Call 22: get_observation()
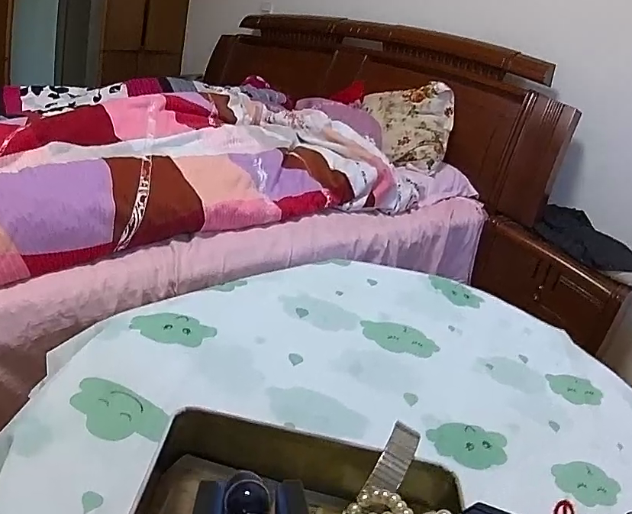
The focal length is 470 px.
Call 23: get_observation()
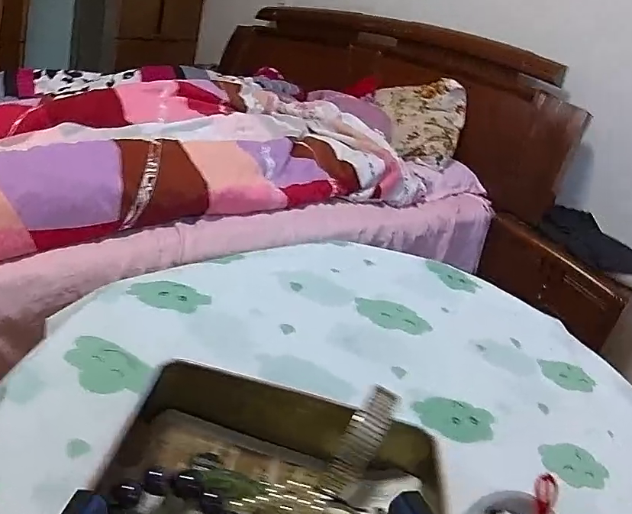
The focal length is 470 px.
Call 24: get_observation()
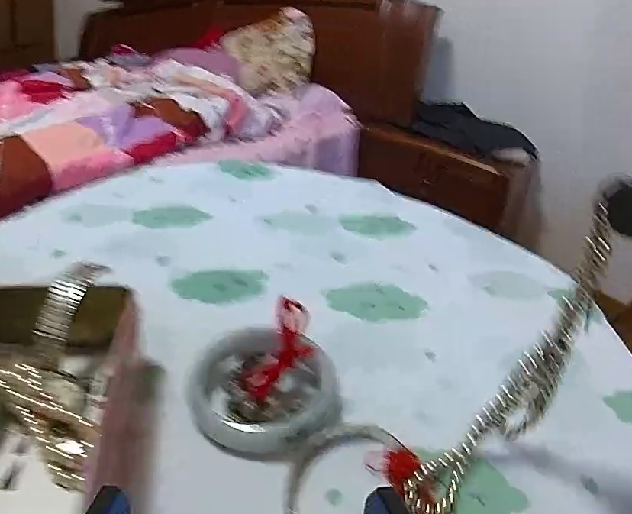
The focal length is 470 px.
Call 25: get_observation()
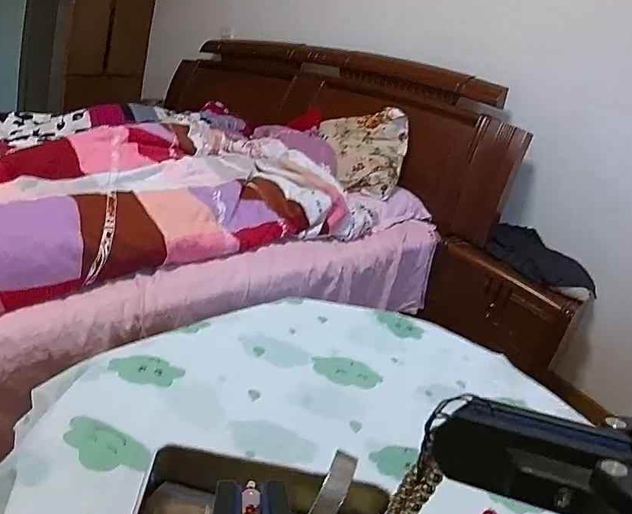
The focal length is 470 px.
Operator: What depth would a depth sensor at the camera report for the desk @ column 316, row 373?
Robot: 1.4 feet
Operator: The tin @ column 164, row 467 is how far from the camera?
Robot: 0.8 feet
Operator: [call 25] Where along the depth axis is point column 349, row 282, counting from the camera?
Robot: 4.2 feet
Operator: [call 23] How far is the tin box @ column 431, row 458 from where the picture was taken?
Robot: 0.7 feet
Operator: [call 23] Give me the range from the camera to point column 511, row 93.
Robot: 5.2 feet
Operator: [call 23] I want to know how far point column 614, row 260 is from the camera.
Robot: 4.5 feet
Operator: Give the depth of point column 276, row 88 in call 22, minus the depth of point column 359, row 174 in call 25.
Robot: 2.0 feet
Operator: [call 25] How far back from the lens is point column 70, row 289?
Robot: 2.4 feet
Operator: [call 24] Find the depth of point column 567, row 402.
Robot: 0.8 feet
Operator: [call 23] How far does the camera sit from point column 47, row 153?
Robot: 2.3 feet
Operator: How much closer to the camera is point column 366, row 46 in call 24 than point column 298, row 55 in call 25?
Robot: 2.0 feet
